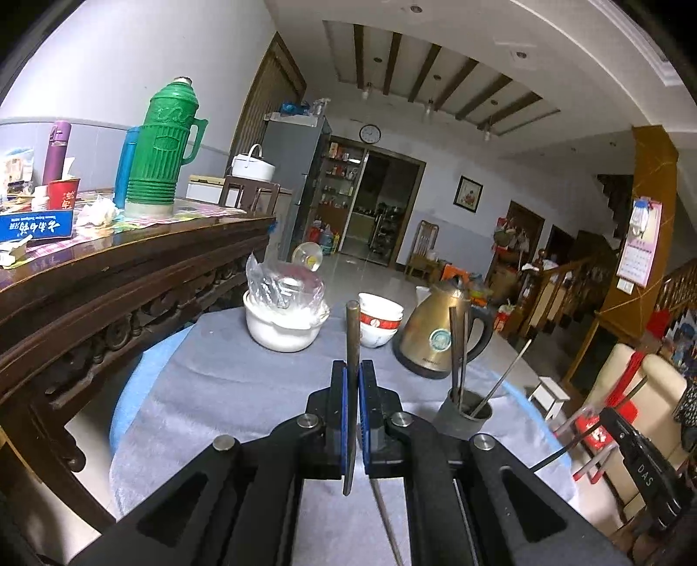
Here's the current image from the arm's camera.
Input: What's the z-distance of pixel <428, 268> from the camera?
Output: That's 4.576 m.
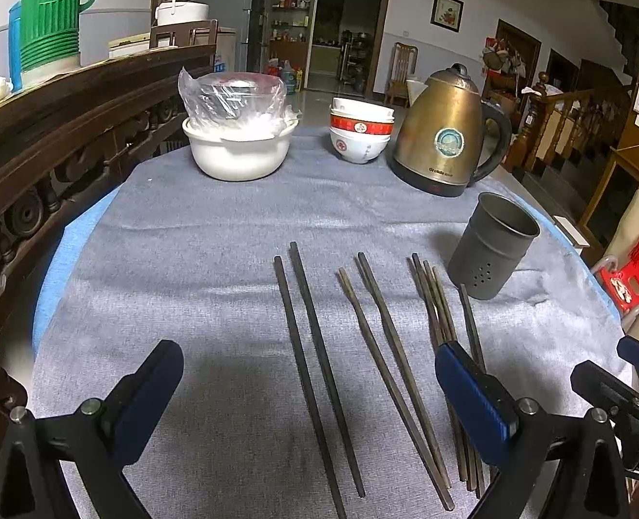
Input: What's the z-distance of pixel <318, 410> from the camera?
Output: That's 0.204 m.
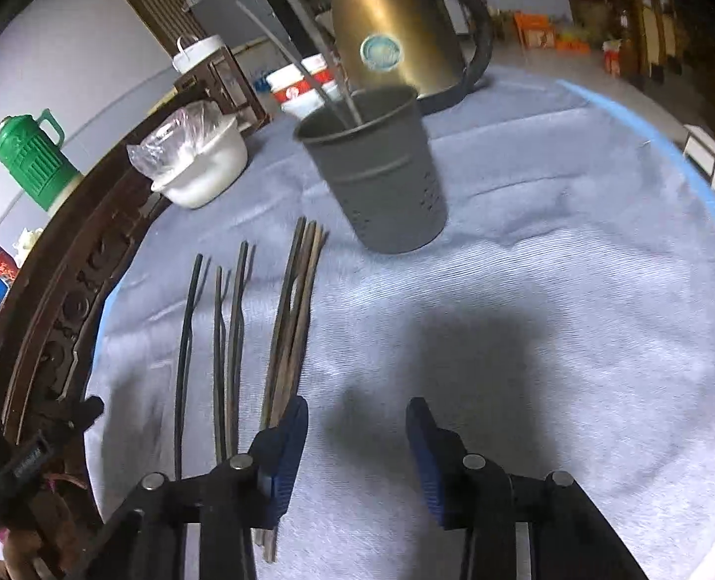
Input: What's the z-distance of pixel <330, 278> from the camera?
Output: That's 0.226 m.
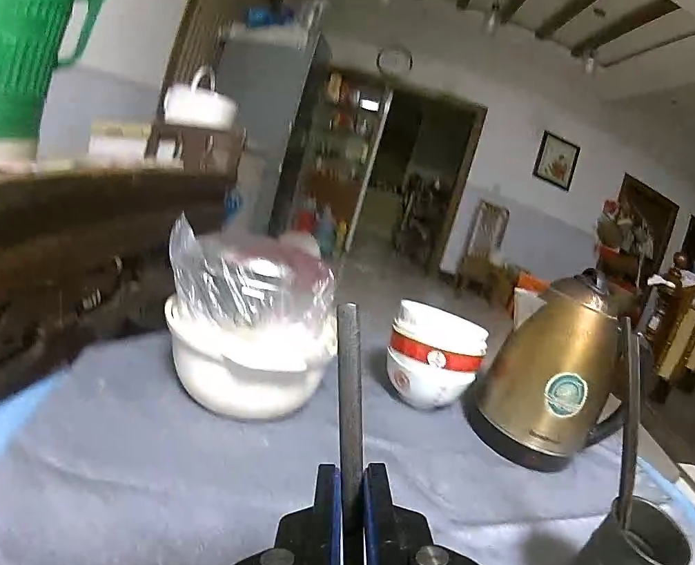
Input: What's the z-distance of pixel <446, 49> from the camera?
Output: That's 4.103 m.
